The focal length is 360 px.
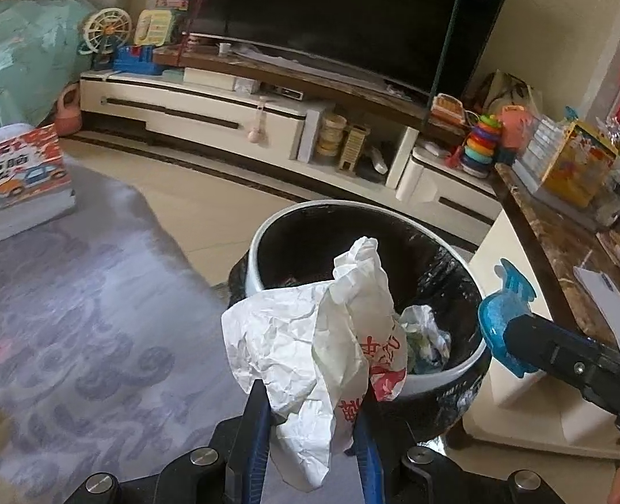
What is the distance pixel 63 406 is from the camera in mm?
163

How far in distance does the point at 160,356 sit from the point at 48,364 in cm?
7.8

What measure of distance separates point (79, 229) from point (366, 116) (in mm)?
1194

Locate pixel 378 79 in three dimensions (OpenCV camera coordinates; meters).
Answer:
(0.247, -0.637, 1.218)

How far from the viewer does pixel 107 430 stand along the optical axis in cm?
16.2

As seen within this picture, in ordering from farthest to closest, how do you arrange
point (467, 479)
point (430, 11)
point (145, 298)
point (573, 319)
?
point (430, 11) > point (573, 319) > point (145, 298) > point (467, 479)

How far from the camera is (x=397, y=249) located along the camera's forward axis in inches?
13.49

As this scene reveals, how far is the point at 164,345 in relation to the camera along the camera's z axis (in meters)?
0.211

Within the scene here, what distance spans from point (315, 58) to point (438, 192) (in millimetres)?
651

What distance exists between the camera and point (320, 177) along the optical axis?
49.91 inches

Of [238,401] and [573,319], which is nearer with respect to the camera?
[238,401]

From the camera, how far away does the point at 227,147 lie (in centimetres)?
130.3

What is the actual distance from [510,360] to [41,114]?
5.652ft

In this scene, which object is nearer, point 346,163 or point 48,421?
point 48,421

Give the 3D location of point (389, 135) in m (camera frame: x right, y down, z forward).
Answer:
(0.300, -0.449, 1.327)

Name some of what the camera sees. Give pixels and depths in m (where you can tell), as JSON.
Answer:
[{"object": "cluttered counter", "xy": [612, 227], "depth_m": 0.813}, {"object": "blue package", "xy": [503, 319]}, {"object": "TV cabinet", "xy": [250, 118], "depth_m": 1.215}, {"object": "table", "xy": [19, 366], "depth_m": 0.171}]

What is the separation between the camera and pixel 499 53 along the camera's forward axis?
45.35 inches

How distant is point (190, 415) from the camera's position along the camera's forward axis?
182 mm
